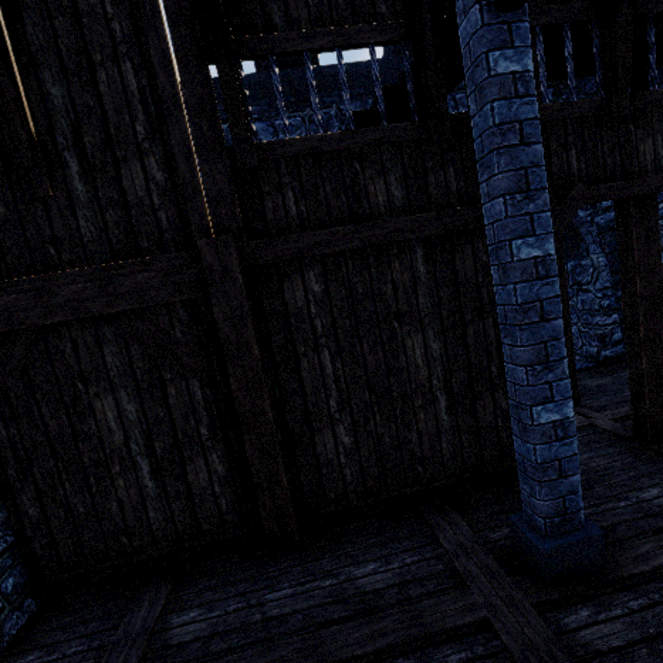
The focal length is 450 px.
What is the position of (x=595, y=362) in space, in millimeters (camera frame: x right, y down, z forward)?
(5888, 716, 9599)

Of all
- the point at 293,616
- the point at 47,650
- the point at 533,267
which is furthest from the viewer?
the point at 47,650

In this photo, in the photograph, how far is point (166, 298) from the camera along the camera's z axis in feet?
14.9

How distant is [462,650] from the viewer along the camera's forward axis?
2.89 m

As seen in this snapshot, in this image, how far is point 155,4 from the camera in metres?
4.40

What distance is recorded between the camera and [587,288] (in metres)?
9.47

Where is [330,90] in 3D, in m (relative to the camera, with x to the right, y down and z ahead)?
(0.03, -5.03, 10.05)

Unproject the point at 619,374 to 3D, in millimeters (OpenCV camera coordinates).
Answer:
(5779, 869, 8581)

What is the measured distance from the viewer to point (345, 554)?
14.3ft

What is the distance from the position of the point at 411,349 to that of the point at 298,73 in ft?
25.3

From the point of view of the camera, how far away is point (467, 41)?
3248mm

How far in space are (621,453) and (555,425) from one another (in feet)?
9.39

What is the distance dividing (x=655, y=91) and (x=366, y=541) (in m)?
5.70

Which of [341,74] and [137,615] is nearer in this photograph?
[137,615]

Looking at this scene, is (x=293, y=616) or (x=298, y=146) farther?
(x=298, y=146)

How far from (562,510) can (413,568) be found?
4.69 ft

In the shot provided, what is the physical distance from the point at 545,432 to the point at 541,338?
0.71m

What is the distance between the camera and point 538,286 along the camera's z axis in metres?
3.18

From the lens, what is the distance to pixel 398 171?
4.69 meters

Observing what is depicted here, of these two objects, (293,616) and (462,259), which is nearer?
(293,616)

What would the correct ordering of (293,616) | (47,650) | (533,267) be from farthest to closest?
1. (47,650)
2. (293,616)
3. (533,267)

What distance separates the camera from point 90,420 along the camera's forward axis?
458 cm

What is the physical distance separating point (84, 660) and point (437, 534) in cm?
320
